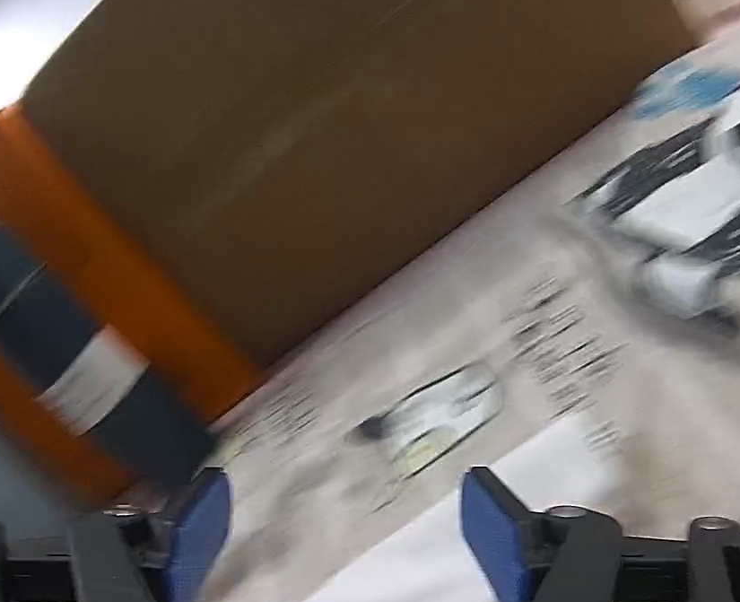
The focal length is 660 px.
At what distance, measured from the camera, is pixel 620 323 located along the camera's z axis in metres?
0.240

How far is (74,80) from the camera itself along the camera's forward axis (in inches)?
16.23

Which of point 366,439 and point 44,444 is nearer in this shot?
point 366,439

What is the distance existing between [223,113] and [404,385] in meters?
0.226

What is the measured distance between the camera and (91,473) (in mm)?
489

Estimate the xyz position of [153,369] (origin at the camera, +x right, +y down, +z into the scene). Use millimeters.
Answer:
(-147, 46, 440)

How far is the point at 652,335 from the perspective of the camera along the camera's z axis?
0.730 feet

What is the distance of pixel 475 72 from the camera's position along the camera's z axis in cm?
41.9

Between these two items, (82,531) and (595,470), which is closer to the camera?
(82,531)

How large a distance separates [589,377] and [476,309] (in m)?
0.114

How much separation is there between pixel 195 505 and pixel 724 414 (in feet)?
0.493

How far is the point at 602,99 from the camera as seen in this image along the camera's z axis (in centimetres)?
42.3

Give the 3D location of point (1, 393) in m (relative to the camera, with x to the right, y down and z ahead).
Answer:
(-0.285, 0.070, 0.461)

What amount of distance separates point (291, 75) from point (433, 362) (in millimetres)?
216

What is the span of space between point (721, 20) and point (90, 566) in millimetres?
499

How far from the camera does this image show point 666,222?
0.839ft

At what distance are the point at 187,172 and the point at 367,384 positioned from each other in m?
0.203

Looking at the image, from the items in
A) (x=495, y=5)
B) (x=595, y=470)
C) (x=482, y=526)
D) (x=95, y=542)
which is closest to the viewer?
(x=95, y=542)

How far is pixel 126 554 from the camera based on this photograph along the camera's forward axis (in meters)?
0.081

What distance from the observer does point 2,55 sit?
135.02 inches

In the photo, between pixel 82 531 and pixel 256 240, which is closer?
pixel 82 531

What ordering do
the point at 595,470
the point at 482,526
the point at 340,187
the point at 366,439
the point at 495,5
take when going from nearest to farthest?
the point at 482,526
the point at 595,470
the point at 366,439
the point at 495,5
the point at 340,187

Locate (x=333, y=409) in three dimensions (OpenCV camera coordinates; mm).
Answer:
(-20, 59, 361)
